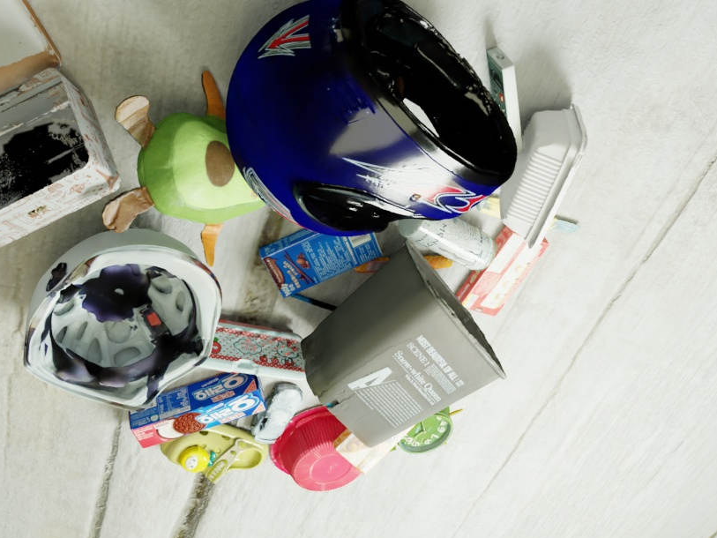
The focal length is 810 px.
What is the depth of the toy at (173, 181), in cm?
94.4
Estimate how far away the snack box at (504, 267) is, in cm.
124.9
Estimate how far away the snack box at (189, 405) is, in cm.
126.0
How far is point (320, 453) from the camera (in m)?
1.377
